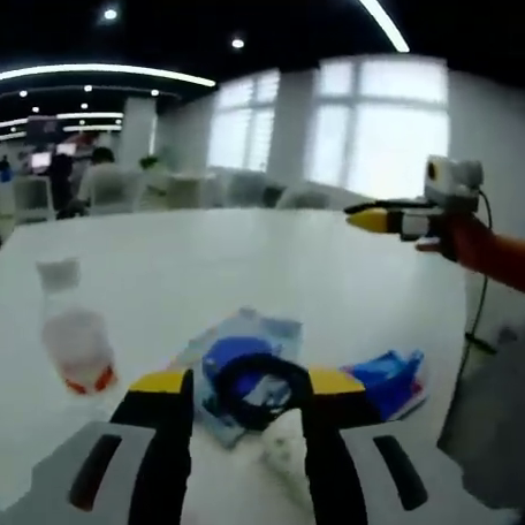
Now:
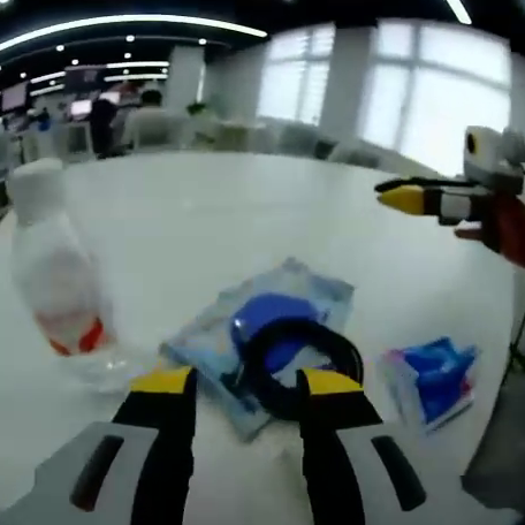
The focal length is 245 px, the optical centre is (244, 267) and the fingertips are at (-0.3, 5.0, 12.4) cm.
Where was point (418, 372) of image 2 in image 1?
[365, 383]
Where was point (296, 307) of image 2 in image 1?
[253, 346]
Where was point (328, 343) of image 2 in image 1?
[284, 371]
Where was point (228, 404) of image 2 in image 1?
[210, 421]
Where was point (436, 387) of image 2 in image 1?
[383, 391]
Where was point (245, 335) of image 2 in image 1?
[216, 369]
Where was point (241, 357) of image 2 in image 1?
[214, 387]
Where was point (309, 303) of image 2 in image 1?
[264, 341]
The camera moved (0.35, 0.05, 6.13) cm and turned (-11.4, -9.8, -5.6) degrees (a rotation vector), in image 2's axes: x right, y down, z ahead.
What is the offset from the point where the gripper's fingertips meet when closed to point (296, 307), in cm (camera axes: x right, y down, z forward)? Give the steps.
Same point in image 1: (253, 346)
Lens distortion: small
Without the rotation = (253, 346) rotated by (11.4, 9.8, 5.6) degrees = (289, 298)
Disparity in y = 298 - 307 = -9 px, too small to triangulate
Estimated depth ≈ 25.7 cm
Right of the camera ≈ 5.6 cm
Down from the camera ≈ 4.4 cm
Offset = (right, down, depth) - fingertips = (5.6, 4.4, 25.7) - (-0.3, 5.0, 12.4) = (5.9, -0.6, 13.3) cm
Would closing now pinch that exact spot? no
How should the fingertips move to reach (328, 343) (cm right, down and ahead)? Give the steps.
Same point in image 1: (284, 371)
Lens distortion: too large to triangulate
Estimated depth ≈ 22.3 cm
Right of the camera ≈ 8.3 cm
Down from the camera ≈ 7.5 cm
Offset = (right, down, depth) - fingertips = (8.3, 7.5, 22.3) - (-0.3, 5.0, 12.4) = (8.6, 2.5, 9.9) cm
Would closing now pinch that exact spot? no
